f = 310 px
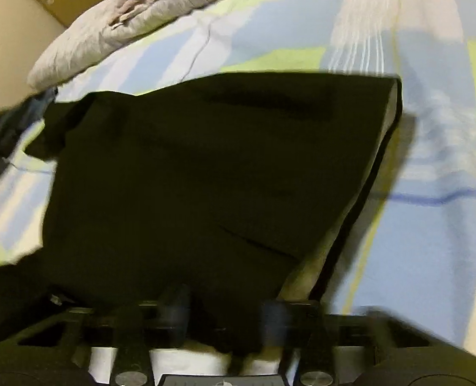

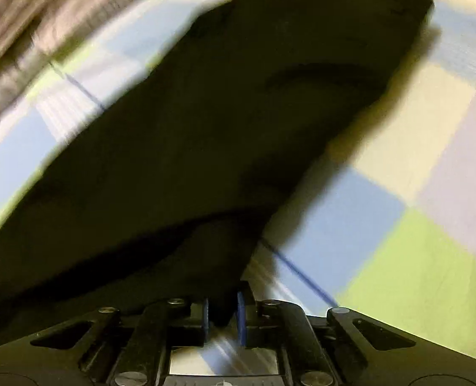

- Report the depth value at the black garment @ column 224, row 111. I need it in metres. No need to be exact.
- ~0.18 meters
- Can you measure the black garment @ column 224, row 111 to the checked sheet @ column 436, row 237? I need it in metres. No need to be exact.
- ~0.15 meters
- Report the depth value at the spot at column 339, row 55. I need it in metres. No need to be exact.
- ~0.18 meters
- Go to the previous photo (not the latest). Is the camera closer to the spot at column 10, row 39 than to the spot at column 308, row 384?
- No
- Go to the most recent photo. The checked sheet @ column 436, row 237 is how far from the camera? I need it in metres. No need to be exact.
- ~0.16 meters
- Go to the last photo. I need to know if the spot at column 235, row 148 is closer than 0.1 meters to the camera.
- No
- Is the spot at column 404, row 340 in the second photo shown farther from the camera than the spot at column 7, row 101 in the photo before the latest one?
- No
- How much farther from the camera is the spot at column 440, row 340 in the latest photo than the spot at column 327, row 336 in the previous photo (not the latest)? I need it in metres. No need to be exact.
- 0.06 meters
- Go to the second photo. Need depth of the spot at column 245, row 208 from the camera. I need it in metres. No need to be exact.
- ~0.16 meters
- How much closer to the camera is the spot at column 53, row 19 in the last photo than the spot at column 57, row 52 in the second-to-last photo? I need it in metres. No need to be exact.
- 0.45 meters
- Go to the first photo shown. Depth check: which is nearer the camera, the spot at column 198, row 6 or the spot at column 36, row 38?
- The spot at column 198, row 6
